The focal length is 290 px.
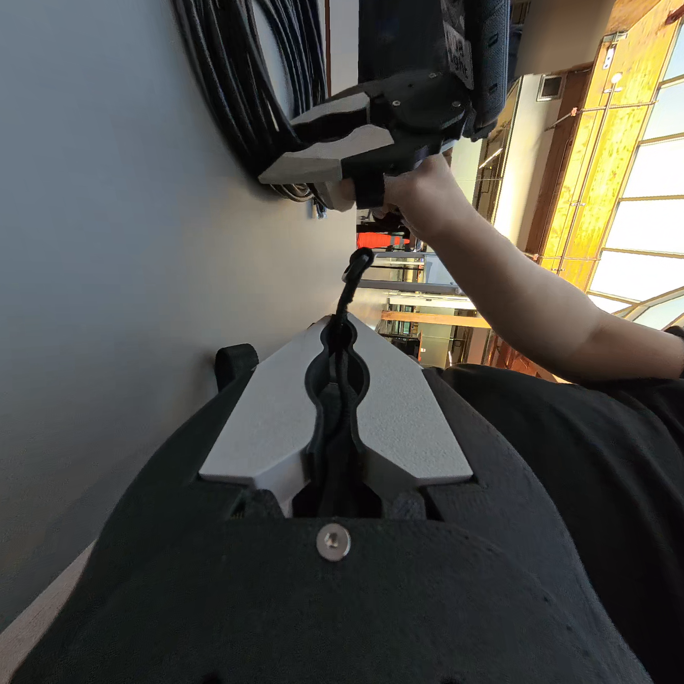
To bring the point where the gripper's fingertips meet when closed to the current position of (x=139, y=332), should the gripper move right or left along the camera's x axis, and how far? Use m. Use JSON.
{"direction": "left", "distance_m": 0.103}

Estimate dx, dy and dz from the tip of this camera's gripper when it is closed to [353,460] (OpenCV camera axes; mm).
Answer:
(11, 125, 116)

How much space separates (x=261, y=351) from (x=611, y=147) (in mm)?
7300

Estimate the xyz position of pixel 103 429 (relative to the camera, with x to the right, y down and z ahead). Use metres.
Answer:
(-0.111, 0.041, 0.134)

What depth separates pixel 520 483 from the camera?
2.47 inches

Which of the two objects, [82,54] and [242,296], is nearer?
[82,54]

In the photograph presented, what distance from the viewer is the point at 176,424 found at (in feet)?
0.58

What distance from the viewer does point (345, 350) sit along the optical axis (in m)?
0.13

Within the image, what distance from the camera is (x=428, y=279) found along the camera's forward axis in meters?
1.70

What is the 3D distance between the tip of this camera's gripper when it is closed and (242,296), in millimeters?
113

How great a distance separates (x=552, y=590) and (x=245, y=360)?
18.9cm

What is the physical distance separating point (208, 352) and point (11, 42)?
0.487 feet

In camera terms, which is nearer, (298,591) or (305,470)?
(298,591)

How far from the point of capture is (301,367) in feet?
0.32

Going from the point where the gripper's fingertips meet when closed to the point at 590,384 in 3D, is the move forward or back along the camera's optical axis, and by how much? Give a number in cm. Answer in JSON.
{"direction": "forward", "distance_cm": 23.7}

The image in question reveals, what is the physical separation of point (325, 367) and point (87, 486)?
0.404 feet

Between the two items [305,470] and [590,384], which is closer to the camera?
[305,470]

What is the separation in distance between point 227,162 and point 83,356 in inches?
6.05

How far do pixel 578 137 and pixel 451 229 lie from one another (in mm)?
6953

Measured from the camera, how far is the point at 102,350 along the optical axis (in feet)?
0.43

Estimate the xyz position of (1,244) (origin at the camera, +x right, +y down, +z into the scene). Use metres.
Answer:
(-0.114, -0.033, 0.096)

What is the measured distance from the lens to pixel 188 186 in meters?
0.17

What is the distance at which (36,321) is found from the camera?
10.6 centimetres

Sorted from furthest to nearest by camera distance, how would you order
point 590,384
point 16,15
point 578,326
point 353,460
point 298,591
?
point 590,384 → point 578,326 → point 353,460 → point 16,15 → point 298,591

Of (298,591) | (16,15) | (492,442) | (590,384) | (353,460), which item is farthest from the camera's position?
(590,384)

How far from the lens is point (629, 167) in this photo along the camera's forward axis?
16.104 ft

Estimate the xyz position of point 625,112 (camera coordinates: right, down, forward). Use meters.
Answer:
(4.590, -3.713, 4.648)
